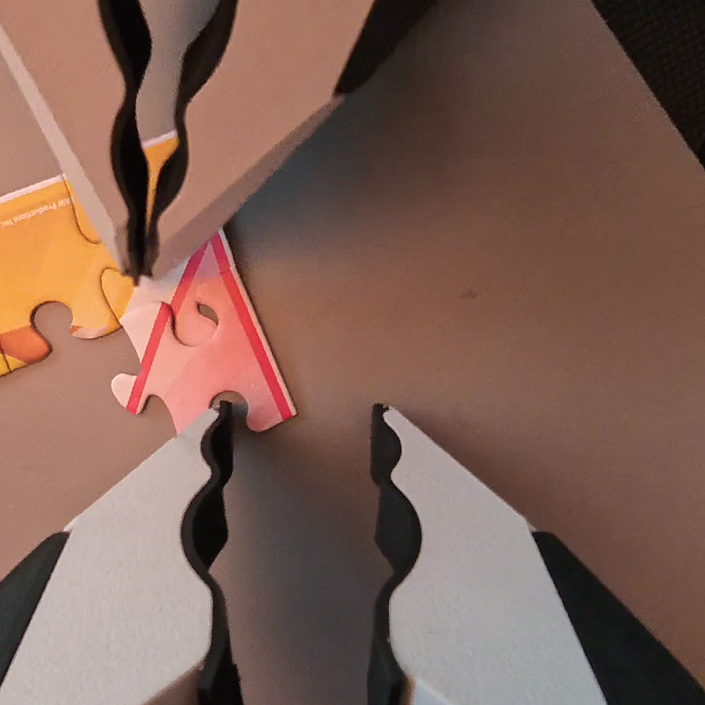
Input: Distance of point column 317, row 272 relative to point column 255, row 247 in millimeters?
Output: around 17 mm
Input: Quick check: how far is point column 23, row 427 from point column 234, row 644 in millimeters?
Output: around 84 mm
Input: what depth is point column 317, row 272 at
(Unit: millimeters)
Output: around 155 mm
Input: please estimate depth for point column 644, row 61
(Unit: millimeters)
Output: around 256 mm
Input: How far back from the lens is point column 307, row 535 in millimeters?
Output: around 152 mm
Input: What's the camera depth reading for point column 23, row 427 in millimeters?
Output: around 147 mm
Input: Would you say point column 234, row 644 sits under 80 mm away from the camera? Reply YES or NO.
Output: NO
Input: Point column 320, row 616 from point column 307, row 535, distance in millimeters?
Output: around 24 mm
